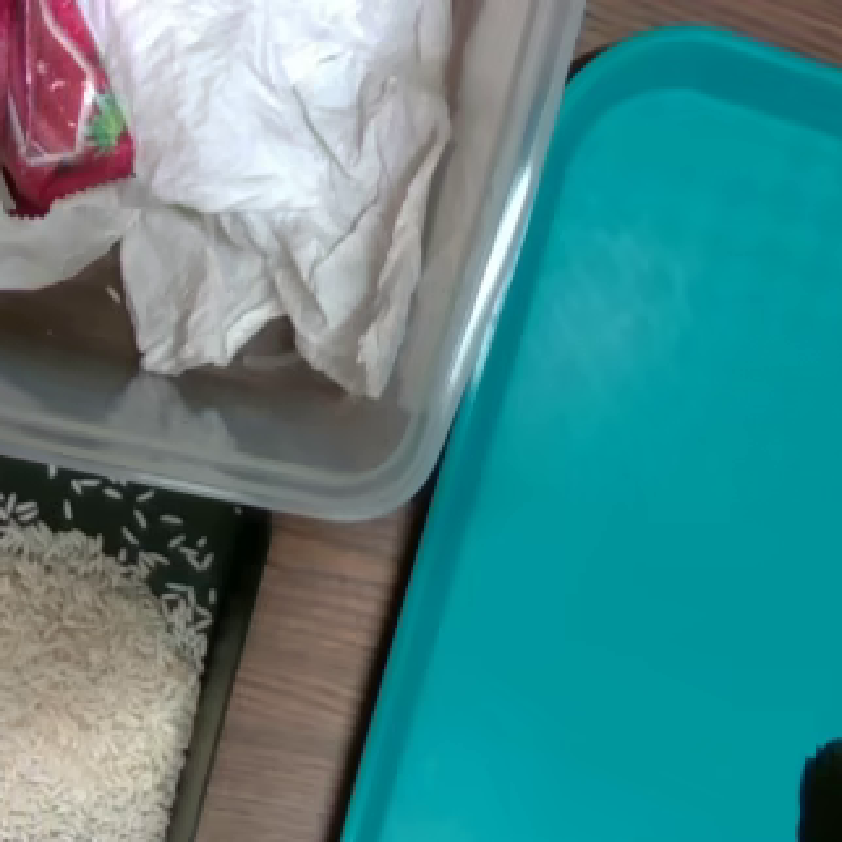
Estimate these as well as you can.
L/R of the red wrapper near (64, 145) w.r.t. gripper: left
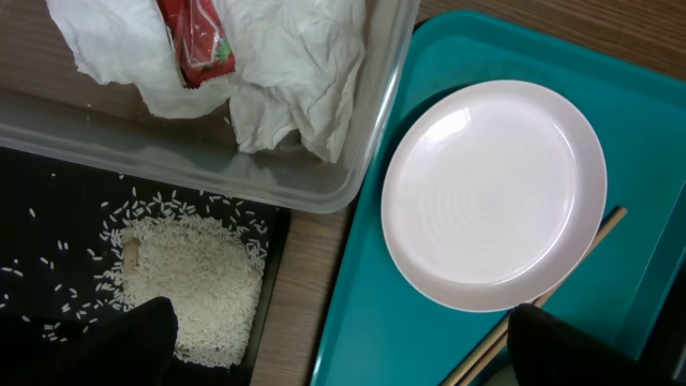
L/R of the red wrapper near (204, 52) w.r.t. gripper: left
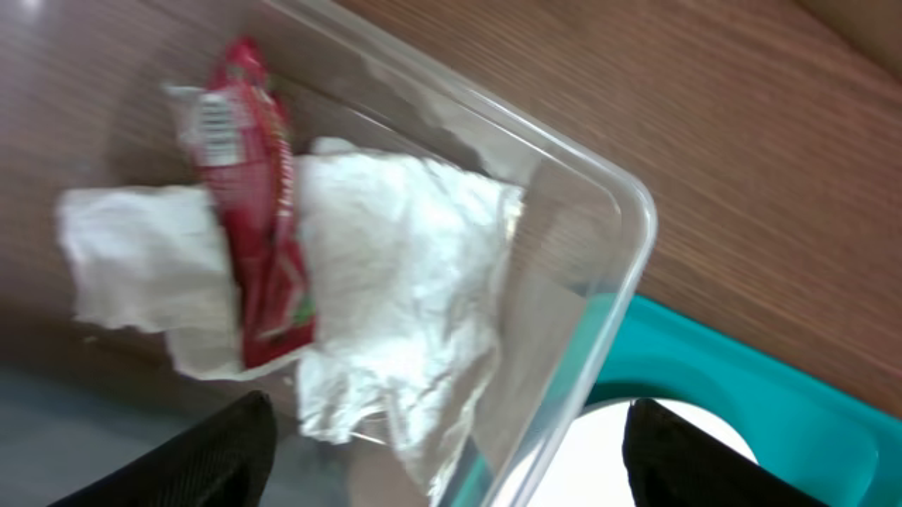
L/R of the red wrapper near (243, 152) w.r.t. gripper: left
